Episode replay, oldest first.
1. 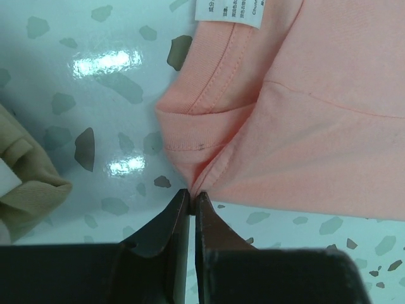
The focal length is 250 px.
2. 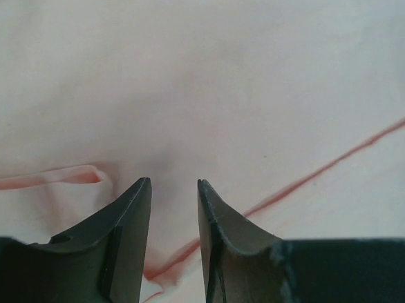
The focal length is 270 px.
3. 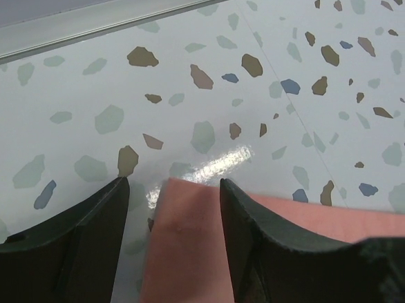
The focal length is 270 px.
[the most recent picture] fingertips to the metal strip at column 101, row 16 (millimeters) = 122
